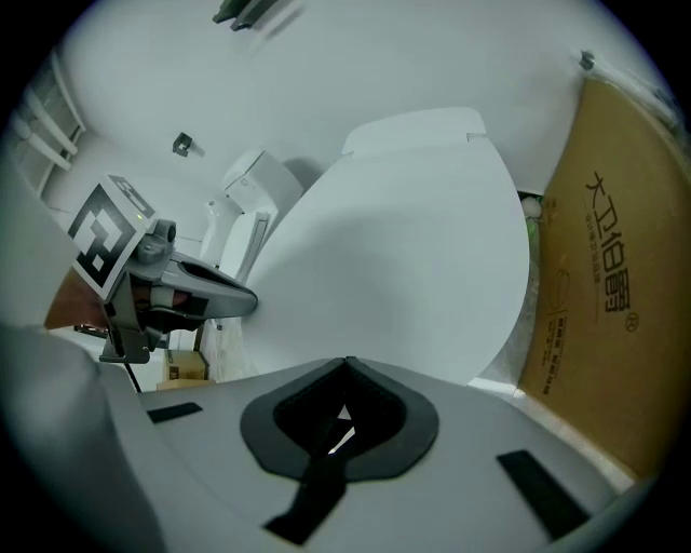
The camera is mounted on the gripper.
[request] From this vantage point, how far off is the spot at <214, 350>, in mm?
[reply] Around 1526 millimeters.
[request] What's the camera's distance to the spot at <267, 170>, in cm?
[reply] I'd say 62.3 centimeters.
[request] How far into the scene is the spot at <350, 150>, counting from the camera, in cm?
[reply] Close to 40.4 centimeters.
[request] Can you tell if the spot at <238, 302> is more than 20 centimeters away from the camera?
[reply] no
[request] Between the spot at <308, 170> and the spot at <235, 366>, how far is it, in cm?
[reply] 169.0 centimeters
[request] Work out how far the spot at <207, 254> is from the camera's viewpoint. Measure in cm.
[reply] Approximately 125.6 centimeters.
